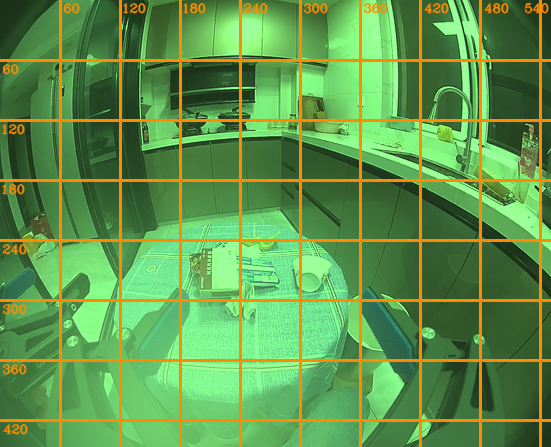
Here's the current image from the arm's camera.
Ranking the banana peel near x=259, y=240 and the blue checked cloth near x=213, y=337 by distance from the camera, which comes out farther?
banana peel
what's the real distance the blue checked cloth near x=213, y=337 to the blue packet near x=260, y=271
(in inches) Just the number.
6.9
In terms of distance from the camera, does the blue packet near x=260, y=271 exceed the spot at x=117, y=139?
no
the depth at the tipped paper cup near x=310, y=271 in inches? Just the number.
16.7
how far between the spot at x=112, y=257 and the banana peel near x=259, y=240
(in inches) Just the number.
45.3
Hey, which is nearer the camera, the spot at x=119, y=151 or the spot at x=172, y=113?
spot at x=119, y=151
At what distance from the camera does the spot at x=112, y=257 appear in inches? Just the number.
42.1
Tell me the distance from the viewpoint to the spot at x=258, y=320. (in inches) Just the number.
14.7
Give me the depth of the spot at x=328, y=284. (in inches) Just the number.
18.0
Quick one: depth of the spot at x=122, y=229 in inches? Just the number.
51.1
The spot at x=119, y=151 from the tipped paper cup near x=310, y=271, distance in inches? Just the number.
68.7
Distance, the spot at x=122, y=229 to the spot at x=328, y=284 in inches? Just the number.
60.6
